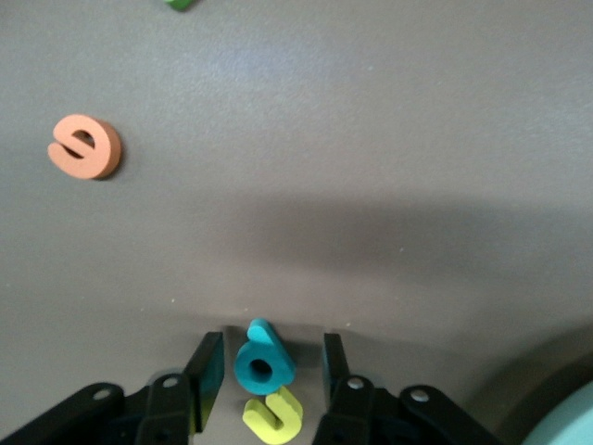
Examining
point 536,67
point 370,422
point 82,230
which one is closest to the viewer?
point 370,422

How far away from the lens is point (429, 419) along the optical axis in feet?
0.320

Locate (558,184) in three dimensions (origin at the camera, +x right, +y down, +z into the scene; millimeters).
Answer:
(105, -16, 144)

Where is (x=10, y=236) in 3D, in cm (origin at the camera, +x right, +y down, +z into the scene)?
(-13.3, 0.6, 16.4)

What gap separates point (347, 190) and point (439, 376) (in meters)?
0.095

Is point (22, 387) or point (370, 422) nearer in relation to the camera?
point (370, 422)

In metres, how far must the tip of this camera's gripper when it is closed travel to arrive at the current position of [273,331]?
0.011

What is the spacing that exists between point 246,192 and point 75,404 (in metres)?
0.093

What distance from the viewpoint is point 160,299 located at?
165mm

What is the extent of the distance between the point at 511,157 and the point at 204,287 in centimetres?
14.1

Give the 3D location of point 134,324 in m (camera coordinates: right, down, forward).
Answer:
(-0.077, 0.047, 0.168)

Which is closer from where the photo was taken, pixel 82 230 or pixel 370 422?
pixel 370 422

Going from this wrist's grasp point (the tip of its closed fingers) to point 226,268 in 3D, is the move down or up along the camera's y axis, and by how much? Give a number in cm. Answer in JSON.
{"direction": "up", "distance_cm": 4.0}

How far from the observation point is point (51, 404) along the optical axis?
18.0 centimetres

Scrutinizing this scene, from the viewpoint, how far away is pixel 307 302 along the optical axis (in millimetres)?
160

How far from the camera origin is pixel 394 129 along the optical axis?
14.4 centimetres

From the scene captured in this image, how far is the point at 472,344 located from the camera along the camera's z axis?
0.519 feet

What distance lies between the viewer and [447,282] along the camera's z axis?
0.154m

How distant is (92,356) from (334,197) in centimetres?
14.0

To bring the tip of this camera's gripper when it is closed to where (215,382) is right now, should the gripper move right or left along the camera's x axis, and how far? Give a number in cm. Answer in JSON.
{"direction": "left", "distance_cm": 2.4}

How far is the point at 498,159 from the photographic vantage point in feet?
0.471

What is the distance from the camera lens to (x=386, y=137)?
14.5 cm

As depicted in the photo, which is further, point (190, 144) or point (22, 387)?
point (22, 387)

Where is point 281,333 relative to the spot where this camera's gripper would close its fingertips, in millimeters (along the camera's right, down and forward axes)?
(3, -10, 0)

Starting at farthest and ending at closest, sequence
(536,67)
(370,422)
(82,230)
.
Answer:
(82,230), (536,67), (370,422)

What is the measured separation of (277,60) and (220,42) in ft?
0.080

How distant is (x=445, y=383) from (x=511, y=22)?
0.152 metres
